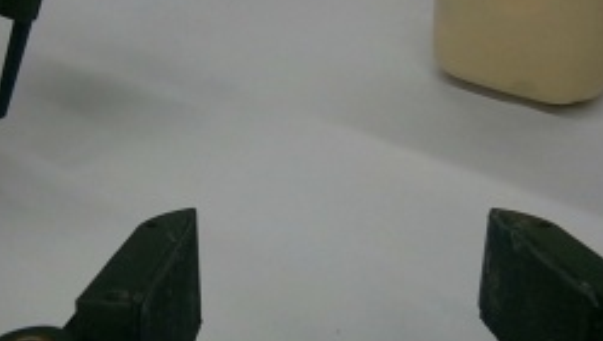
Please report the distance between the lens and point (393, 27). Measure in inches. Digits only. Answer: 12.6
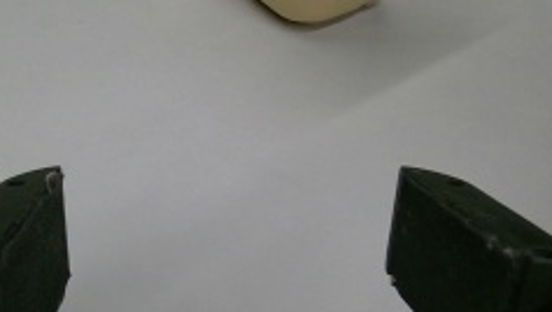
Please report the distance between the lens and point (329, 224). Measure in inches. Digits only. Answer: 7.9
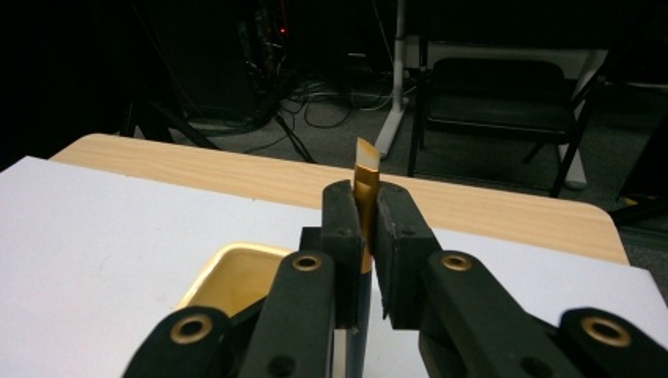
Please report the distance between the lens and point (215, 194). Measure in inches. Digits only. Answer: 16.9
